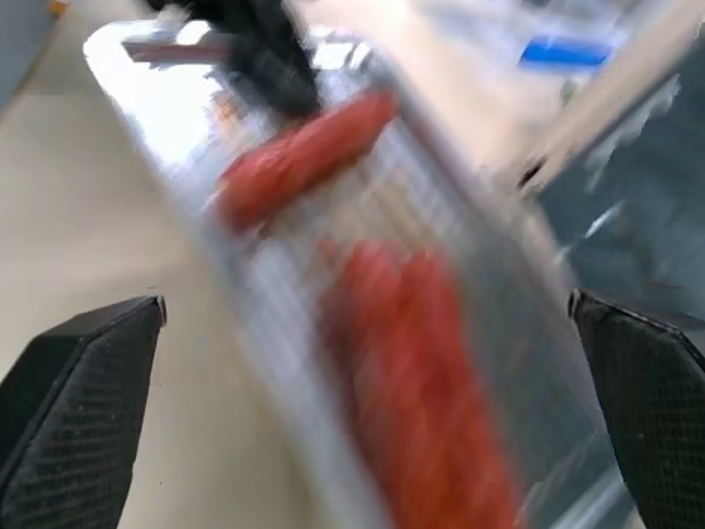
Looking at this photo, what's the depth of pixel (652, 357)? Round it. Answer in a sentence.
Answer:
It's roughly 8cm from the lens.
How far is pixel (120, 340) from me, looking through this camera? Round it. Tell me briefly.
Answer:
Roughly 8cm.
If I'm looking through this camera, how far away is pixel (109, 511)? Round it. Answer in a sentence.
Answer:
Pixel (109, 511) sits about 8cm away.
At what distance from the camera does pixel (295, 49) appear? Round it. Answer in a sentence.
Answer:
It's about 22cm away.
